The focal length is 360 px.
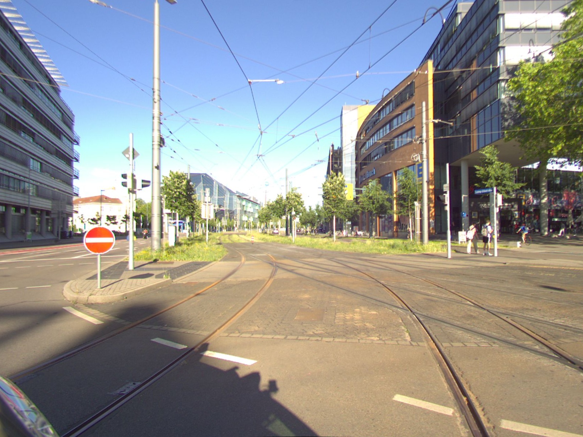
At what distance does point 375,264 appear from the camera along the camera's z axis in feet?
43.9

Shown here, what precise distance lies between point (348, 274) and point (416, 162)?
1683 inches

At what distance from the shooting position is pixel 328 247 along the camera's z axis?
2530 cm

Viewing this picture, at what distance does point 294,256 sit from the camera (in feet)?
60.7

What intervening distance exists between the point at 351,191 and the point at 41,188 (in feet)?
142

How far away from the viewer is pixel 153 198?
1929 cm

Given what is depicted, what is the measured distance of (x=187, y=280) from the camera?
10385 millimetres

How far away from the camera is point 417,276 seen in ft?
32.2

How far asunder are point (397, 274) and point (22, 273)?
12.4 meters

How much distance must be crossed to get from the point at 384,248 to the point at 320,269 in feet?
34.3

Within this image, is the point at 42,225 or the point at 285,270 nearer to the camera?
the point at 285,270

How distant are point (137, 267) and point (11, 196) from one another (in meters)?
38.7

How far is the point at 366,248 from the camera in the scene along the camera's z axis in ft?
72.8

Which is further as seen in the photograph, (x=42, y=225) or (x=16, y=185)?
(x=42, y=225)

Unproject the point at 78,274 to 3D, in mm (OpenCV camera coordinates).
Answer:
(-6694, 1704, 11636)

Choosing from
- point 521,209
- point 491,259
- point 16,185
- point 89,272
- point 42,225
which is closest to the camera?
point 89,272

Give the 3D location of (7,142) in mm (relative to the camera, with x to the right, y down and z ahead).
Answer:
(-31339, -8130, 41139)

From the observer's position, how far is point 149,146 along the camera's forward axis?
19428 mm

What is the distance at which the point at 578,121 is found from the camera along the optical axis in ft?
86.2

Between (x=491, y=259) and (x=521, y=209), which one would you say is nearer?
(x=491, y=259)

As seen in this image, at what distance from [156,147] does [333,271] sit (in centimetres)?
1300

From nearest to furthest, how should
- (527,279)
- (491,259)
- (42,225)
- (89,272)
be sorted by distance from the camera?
(527,279) → (89,272) → (491,259) → (42,225)

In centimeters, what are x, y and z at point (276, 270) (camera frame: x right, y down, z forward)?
(-50, 172, 1245)
